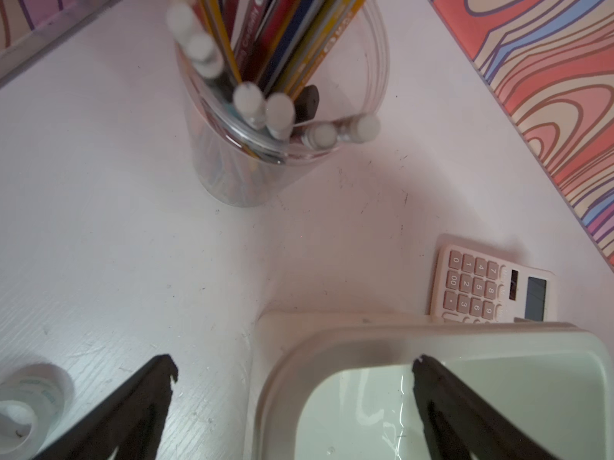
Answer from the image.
Find the real distance, not the image one, between the table seen at x=81, y=239 and the tape seen at x=9, y=415. Use cm. Roughly is fine.
about 12 centimeters
How much farther away does the tape seen at x=9, y=415 sit than the surface at x=258, y=109? Use cm. Roughly is fine.
about 10 centimeters
From the camera, how far is the table seen at x=81, y=239? Use cm. Roughly is fine.
about 18 centimeters
what depth is the surface at x=270, y=76 at
Use cm. Roughly is fine.
about 12 centimeters
From the camera, how far is the surface at x=516, y=275? Use cm. Roughly is fine.
about 33 centimeters
whats closer to the camera the surface at x=537, y=292 or the surface at x=170, y=327
the surface at x=170, y=327
How much is the distance from the surface at x=270, y=76 to the surface at x=537, y=292? Use cm. Roughly is fine.
about 39 centimeters
When you look at this picture and think about how far things are from the camera, which would you say is nearer, the surface at x=449, y=438 or the surface at x=551, y=86?
the surface at x=449, y=438
